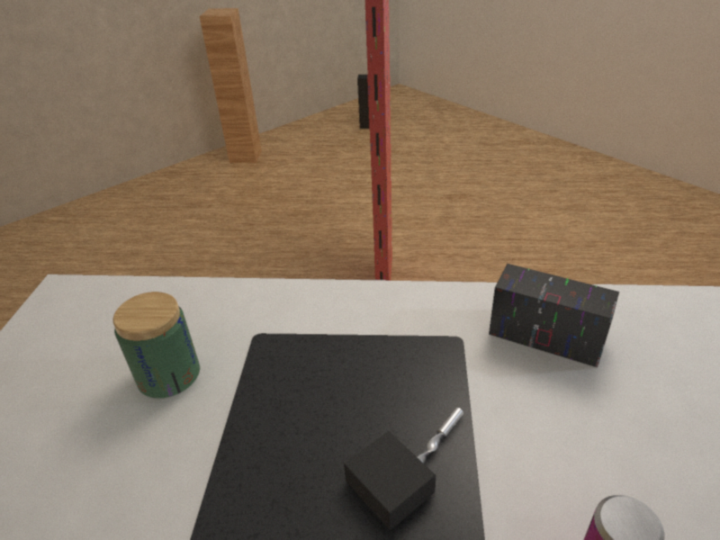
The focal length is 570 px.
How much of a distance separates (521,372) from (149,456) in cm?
48.8

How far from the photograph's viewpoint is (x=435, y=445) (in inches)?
26.28

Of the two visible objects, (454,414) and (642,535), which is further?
(454,414)

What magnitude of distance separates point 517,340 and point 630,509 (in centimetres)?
35.0

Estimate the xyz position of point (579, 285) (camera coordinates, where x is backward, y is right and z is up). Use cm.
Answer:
(-76.3, 29.5, -2.1)

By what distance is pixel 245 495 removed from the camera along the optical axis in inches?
25.10

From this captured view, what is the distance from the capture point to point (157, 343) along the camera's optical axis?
2.278 feet

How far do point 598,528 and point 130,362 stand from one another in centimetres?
55.6

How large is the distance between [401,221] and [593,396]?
211.6 centimetres

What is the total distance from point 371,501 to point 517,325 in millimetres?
325

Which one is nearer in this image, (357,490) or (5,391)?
(357,490)

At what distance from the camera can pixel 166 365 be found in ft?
2.363

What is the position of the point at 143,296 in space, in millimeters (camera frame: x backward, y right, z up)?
(-735, -281, -34)

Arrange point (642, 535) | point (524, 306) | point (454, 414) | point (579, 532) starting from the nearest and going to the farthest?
point (642, 535) < point (579, 532) < point (454, 414) < point (524, 306)

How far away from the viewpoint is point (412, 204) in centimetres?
292.6

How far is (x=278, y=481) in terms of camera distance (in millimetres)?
649

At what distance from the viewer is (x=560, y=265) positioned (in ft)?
8.111

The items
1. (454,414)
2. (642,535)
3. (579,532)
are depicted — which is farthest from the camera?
(454,414)

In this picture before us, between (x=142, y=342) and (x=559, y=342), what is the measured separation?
0.543 m

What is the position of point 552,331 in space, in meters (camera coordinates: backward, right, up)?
(-0.765, 0.260, -0.083)

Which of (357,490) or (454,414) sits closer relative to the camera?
(357,490)

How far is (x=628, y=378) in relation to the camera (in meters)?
0.748

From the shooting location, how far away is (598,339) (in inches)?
29.03
